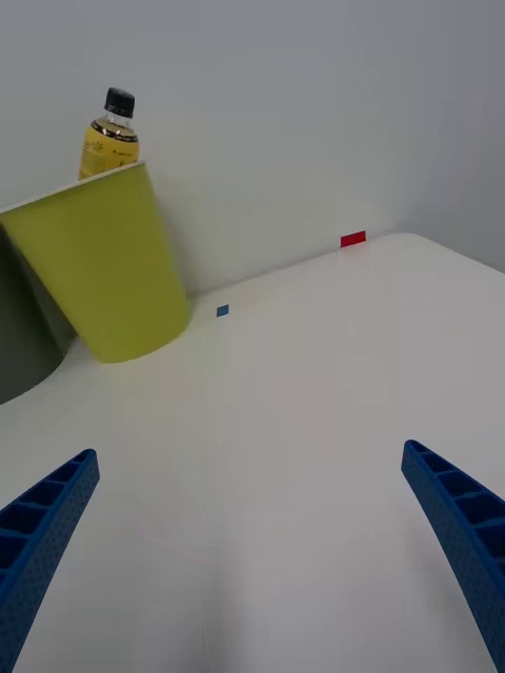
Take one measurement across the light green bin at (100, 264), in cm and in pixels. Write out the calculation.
Physical size: about 22.8 cm
Edge pixels: (70, 188), (129, 358)
Size in pixels = sqrt((129 - 70)^2 + (358 - 188)^2) = 180 px
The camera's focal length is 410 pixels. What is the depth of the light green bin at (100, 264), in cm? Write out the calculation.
Depth = focal length * physical size / size in pixels = 410 * 22.8 / 180 = 51.9 cm
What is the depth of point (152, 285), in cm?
54.8
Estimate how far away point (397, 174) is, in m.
0.662
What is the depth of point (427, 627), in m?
0.192
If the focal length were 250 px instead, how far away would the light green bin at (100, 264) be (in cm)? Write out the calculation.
Depth = focal length * physical size / size in pixels = 250 * 22.8 / 180 = 31.7 cm
